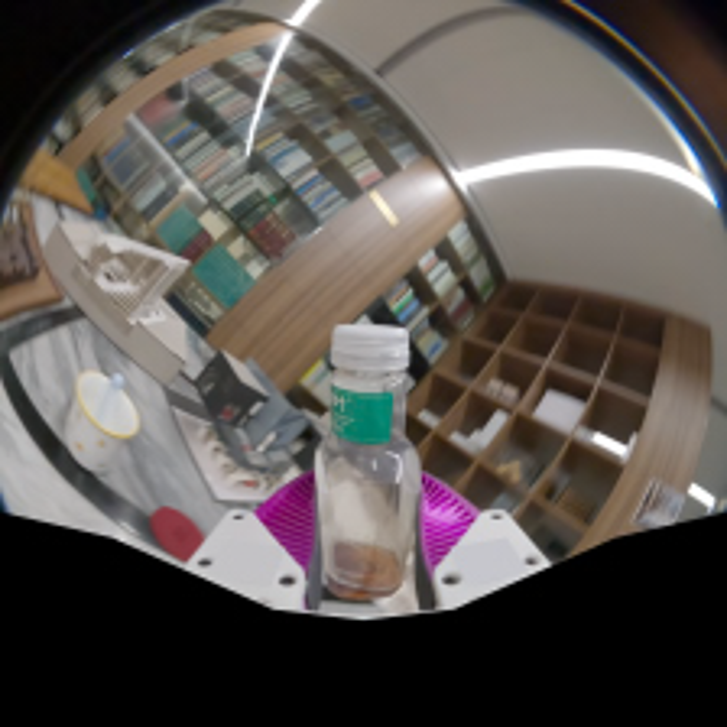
Taking depth into account, pixel x=371, y=241 and pixel x=283, y=316 are ninety-four centimetres apart.
Seen from the camera, of pixel x=472, y=183 and pixel x=283, y=316 the further one is pixel x=472, y=183.
In camera coordinates, pixel x=371, y=241 has a depth of two hundred twenty-one centimetres.
The z-distance from the camera to pixel x=215, y=176 is one hundred fifty-three centimetres.
